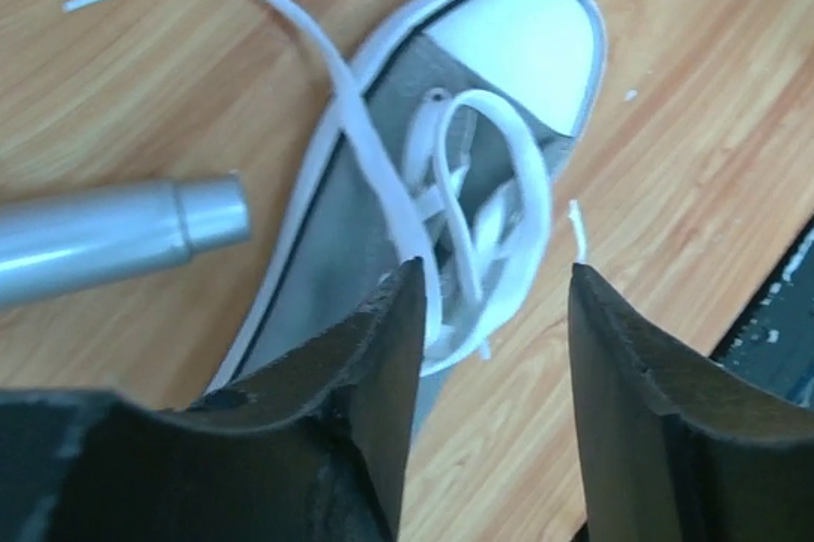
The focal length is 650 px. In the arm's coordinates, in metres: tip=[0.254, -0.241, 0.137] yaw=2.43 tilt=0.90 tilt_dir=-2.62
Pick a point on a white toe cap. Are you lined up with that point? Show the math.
White toe cap: pixel (520, 32)
Where the gripper would land if lowered straight down: (414, 239)
Error right in the picture ≈ 0.047 m
Error up in the picture ≈ 0.075 m
Picture right, in the arm's axes = (cos(yaw), sin(yaw)) = (cos(2.43), sin(2.43)) = (-0.757, 0.653)
Picture up, in the arm's axes = (-sin(yaw), cos(yaw)) = (-0.653, -0.757)
Move = error right × picture right + error up × picture up = 0.047 × (-0.757, 0.653) + 0.075 × (-0.653, -0.757) = (-0.085, -0.026) m
Target = tip + move = (0.254, -0.241) + (-0.085, -0.026) = (0.169, -0.267) m
Length of the move = √((-0.085)² + (-0.026)²) = 0.089 m
Lined up (within 0.02 m)? 0.089 ≥ 0.02, so no
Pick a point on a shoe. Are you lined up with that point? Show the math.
Shoe: pixel (452, 122)
Where the gripper would land if lowered straight down: (414, 239)
Error right in the picture ≈ 0.016 m
Error up in the picture ≈ 0.039 m
Picture right, in the arm's axes = (cos(yaw), sin(yaw)) = (cos(2.43), sin(2.43)) = (-0.757, 0.653)
Picture up, in the arm's axes = (-sin(yaw), cos(yaw)) = (-0.653, -0.757)
Move = error right × picture right + error up × picture up = 0.016 × (-0.757, 0.653) + 0.039 × (-0.653, -0.757) = (-0.038, -0.019) m
Target = tip + move = (0.254, -0.241) + (-0.038, -0.019) = (0.216, -0.260) m
Length of the move = √((-0.038)² + (-0.019)²) = 0.042 m
Lined up (within 0.02 m)? 0.042 ≥ 0.02, so no
